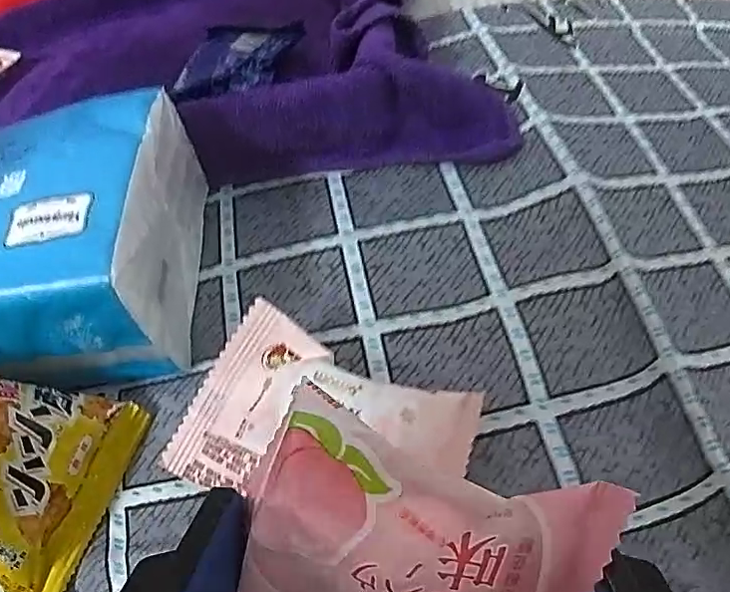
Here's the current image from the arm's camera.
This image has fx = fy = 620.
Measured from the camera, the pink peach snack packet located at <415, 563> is 92 mm away.
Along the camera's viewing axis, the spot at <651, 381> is 163 mm out.
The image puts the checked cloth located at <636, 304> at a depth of 175 mm.
